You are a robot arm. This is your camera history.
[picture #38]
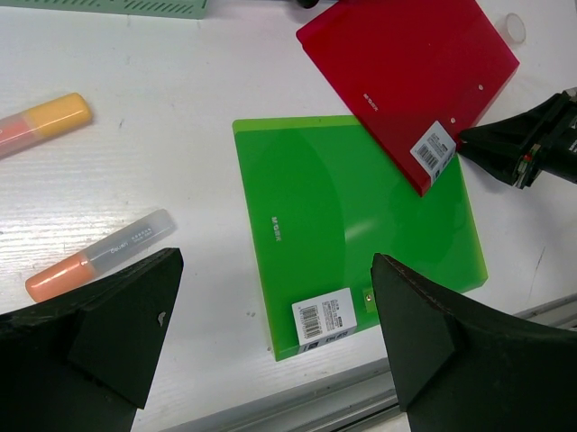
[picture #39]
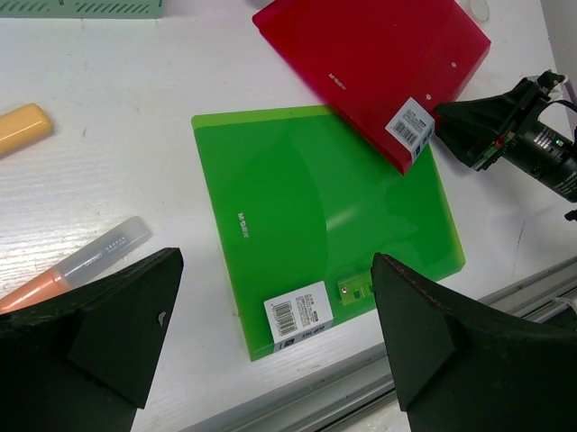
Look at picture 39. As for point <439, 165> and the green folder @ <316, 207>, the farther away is point <439, 165>.
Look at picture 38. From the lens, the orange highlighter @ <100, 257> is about twenty-eight centimetres away.
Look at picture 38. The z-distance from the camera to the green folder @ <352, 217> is forty centimetres.
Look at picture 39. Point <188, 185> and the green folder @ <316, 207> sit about fourteen centimetres from each other.
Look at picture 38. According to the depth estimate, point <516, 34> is fifty-six centimetres from the camera.
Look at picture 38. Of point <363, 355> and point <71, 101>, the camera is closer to point <71, 101>.
